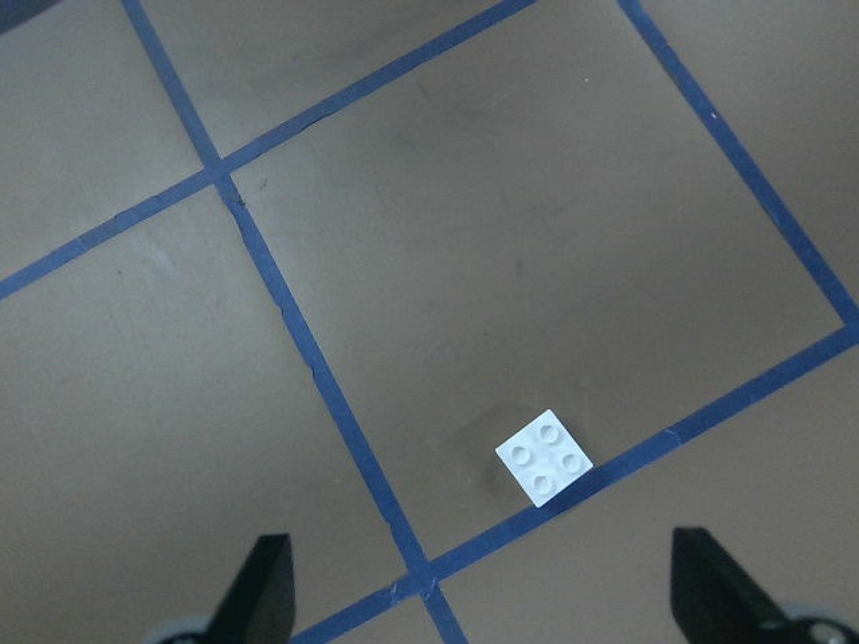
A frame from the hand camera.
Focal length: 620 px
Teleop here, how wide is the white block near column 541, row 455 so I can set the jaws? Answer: Around 3.1 centimeters across.
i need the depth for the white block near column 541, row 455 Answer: Depth: 28.1 centimeters.
